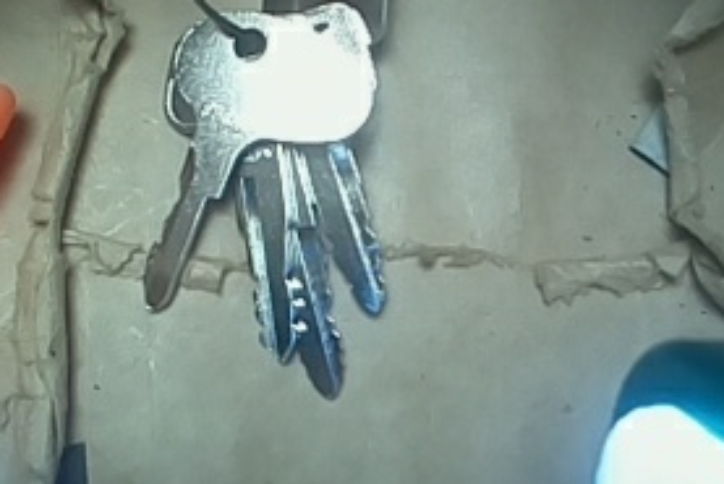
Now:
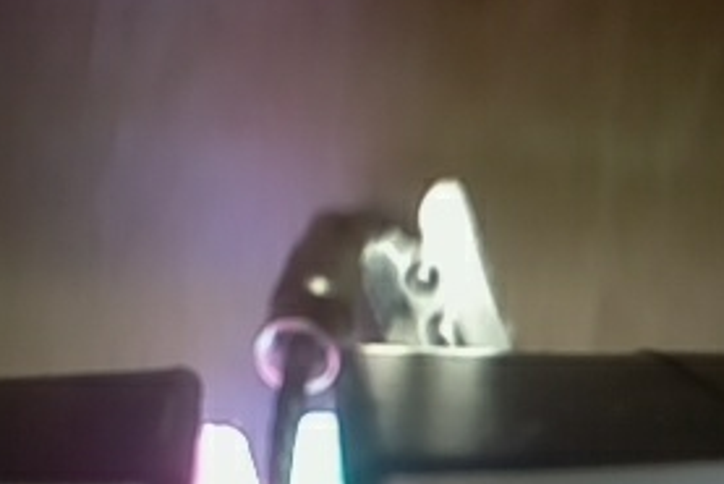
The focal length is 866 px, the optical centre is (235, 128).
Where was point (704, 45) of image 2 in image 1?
out of view
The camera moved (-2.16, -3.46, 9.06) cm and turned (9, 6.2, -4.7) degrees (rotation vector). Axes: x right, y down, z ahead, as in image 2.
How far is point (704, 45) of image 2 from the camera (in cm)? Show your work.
Match in image 1: out of view, so can't triangulate
Depth: about 7.3 cm
